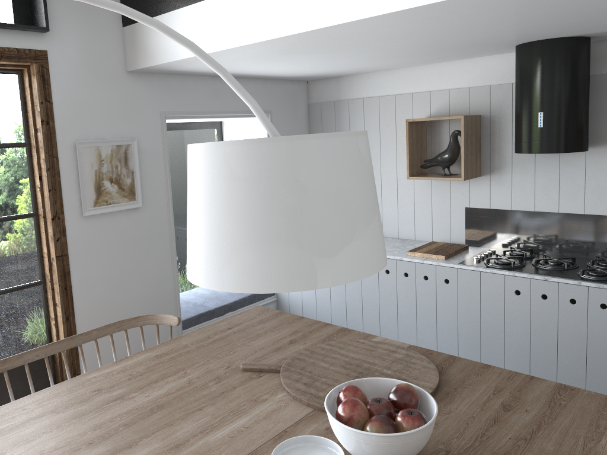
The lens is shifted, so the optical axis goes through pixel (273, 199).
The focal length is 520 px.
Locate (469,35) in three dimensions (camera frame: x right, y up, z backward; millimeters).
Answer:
(1052, 882, -2821)

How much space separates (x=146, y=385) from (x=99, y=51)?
2221 millimetres

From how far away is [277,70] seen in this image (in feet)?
12.8

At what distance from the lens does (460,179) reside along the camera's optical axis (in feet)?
12.1

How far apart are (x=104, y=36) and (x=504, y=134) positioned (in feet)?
9.24

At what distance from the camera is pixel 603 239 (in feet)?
11.1

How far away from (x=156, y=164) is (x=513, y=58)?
2.59 m

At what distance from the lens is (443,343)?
143 inches

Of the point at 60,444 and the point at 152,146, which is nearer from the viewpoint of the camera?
the point at 60,444

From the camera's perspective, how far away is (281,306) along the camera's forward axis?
466 cm

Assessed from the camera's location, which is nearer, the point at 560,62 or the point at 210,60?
the point at 210,60

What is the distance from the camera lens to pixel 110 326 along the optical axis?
256 centimetres

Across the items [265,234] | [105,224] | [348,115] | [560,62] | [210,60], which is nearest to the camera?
[265,234]

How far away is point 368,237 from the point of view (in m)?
1.04

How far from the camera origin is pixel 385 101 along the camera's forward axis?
4341mm

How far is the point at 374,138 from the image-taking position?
14.6 ft

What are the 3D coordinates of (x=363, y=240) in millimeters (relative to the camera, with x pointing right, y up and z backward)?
(178, -80, -1032)

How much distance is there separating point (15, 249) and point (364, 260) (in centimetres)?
277

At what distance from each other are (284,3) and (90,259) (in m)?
2.01

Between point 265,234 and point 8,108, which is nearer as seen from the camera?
point 265,234

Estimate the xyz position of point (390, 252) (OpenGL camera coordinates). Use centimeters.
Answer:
(88, -40, -394)

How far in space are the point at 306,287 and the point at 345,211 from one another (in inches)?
6.4

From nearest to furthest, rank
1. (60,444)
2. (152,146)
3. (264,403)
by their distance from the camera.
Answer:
(60,444) → (264,403) → (152,146)
